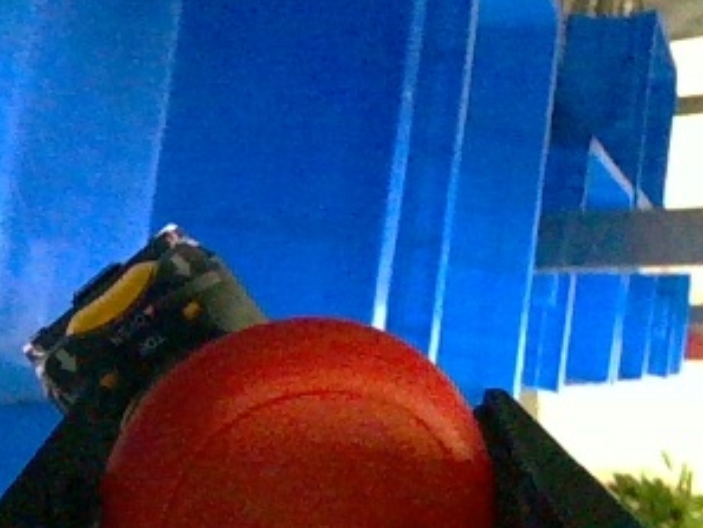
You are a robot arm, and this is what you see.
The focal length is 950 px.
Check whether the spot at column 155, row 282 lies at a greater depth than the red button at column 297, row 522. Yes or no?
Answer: yes
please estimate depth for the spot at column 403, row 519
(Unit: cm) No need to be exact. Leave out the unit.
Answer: 9
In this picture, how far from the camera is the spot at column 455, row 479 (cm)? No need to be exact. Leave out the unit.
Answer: 9
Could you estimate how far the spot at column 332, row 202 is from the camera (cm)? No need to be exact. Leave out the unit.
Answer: 57
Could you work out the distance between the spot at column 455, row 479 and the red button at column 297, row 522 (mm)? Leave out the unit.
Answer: 15
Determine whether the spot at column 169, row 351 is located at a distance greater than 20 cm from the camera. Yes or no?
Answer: no
